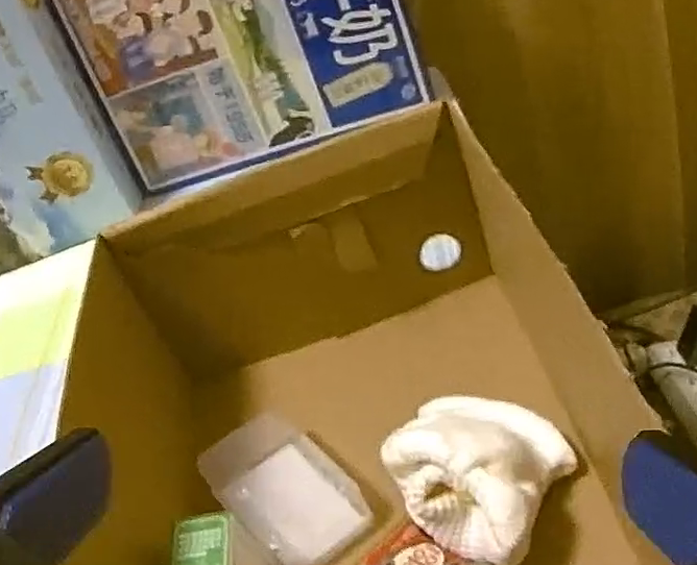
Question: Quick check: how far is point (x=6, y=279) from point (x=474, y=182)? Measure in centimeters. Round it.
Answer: approximately 47 cm

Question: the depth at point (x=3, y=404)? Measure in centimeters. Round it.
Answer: approximately 55 cm

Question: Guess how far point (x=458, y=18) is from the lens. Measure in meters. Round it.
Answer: approximately 0.72 m

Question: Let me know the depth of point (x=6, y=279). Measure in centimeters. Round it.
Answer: approximately 68 cm

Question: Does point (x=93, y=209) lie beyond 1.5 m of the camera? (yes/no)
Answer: no

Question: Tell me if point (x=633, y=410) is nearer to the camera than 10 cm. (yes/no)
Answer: no

